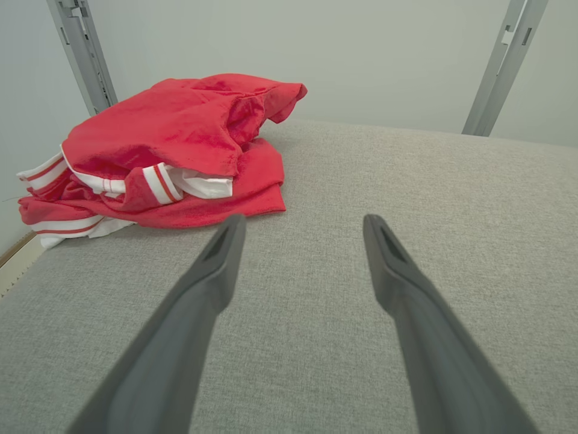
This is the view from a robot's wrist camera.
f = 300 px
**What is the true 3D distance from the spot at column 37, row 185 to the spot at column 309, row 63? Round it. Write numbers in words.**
sixty-three centimetres

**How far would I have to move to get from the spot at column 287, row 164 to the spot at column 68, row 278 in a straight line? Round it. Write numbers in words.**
twenty-five centimetres

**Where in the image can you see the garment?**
column 168, row 157

